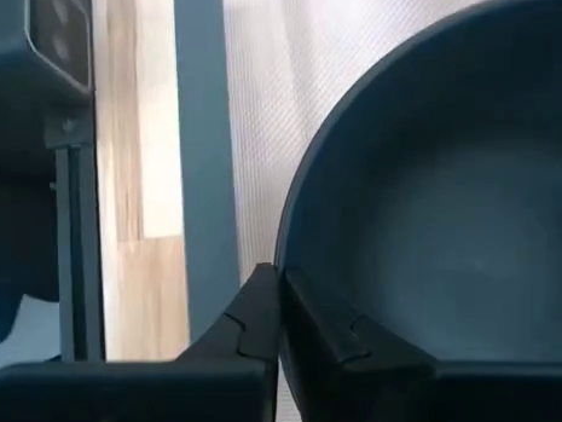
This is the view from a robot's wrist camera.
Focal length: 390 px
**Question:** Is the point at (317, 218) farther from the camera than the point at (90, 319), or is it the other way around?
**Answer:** Farther: the point at (90, 319)

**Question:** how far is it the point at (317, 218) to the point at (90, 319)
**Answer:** Roughly 10.9 centimeters.

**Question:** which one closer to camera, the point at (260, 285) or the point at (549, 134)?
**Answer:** The point at (260, 285), by the look of it.

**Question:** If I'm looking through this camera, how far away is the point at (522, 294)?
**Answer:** The point at (522, 294) sits about 14.4 centimeters away.

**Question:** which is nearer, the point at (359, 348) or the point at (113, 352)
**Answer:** Should be the point at (359, 348).

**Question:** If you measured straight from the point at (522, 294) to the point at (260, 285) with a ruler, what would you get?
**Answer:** Roughly 10.5 centimeters.

